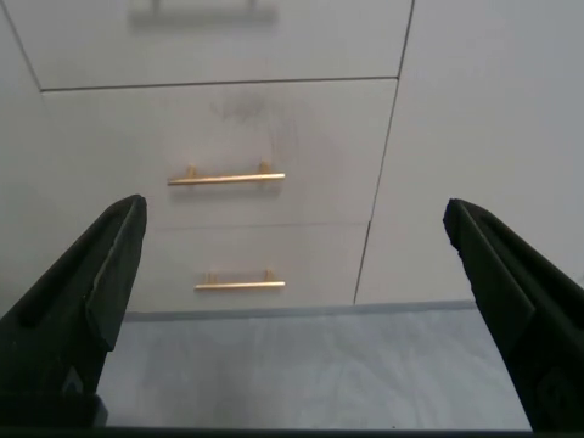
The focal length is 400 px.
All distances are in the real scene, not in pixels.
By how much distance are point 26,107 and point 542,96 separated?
639 mm

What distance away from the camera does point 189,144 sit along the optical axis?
0.52m

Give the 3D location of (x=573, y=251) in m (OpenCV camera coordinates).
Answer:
(0.527, 0.060, 0.773)

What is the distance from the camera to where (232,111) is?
489 mm

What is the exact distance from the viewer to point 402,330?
84.5 cm

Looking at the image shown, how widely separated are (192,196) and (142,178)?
2.95 inches

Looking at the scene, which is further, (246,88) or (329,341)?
(329,341)

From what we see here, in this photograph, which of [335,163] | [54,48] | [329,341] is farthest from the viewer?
[329,341]

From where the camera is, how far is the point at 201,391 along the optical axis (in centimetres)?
76.9

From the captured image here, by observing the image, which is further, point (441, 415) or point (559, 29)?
point (441, 415)

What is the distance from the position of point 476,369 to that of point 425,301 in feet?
0.51

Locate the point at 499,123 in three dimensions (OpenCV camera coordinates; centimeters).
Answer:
(27.6, -12.8, 54.5)

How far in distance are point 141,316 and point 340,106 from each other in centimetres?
64.8

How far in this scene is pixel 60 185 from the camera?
1.780 feet

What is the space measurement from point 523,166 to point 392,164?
0.20 meters

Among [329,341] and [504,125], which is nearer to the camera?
[504,125]

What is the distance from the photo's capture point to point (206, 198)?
0.59 m

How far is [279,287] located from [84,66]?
0.50 metres

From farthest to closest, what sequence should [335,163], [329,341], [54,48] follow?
[329,341] → [335,163] → [54,48]

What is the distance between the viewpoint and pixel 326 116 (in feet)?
1.67

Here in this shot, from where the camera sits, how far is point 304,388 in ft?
2.52

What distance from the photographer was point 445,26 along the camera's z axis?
446 millimetres

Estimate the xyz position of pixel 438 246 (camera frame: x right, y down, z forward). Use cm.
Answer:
(26.0, 4.8, 72.5)
